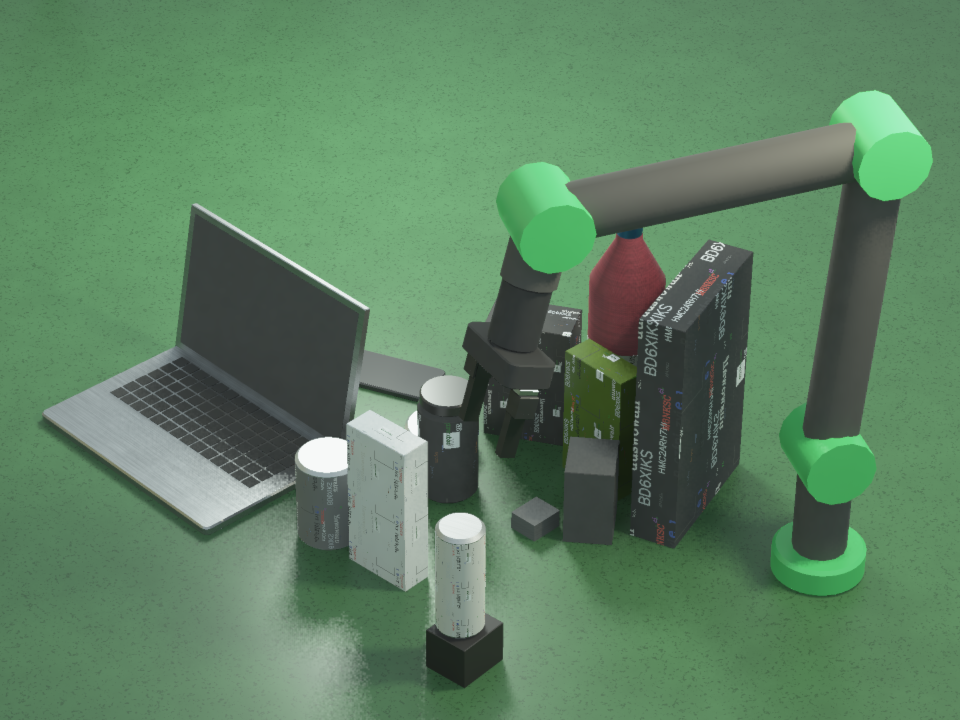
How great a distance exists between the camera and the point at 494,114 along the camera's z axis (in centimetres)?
425.3

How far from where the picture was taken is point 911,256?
12.970ft

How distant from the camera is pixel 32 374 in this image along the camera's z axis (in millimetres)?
3720

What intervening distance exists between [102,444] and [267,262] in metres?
0.290

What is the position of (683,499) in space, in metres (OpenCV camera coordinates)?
(0.230, 0.157, 3.422)

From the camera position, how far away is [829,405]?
325.3 centimetres

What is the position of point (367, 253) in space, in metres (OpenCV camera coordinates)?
(-0.147, -0.139, 3.952)

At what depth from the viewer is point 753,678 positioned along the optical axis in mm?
3256

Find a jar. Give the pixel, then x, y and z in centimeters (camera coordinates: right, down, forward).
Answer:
[448, 440], at (-3.6, 9.2, 345.0)

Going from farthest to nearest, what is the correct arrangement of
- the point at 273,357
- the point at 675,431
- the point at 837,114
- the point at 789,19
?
the point at 789,19 > the point at 273,357 > the point at 675,431 > the point at 837,114

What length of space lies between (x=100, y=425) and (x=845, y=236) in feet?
3.199

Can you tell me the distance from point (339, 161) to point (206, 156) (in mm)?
183

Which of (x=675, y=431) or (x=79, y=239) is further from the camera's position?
(x=79, y=239)

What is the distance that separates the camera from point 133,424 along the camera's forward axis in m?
3.615

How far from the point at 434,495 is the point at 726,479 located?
0.345m

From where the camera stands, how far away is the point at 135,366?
146.25 inches

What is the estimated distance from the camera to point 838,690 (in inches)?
127.59

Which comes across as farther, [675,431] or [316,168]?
[316,168]
